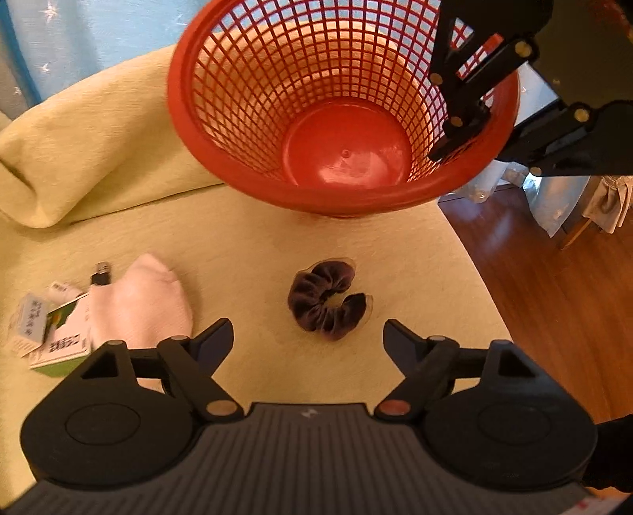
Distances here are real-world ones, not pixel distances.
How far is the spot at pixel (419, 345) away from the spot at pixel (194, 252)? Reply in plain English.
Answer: The distance is about 23.8 centimetres.
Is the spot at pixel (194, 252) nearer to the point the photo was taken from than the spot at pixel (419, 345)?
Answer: no
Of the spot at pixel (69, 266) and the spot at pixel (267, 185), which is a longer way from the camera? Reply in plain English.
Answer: The farther one is the spot at pixel (69, 266).
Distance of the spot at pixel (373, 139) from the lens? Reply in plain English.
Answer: The camera is 24.9 centimetres from the spot at pixel (373, 139).
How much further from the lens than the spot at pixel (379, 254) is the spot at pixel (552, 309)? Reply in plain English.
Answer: 35.3 centimetres farther.
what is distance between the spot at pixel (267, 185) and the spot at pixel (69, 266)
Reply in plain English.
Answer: Straight line: 30.6 centimetres.
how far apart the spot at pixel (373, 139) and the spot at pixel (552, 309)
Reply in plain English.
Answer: About 78.2 centimetres, straight-line.
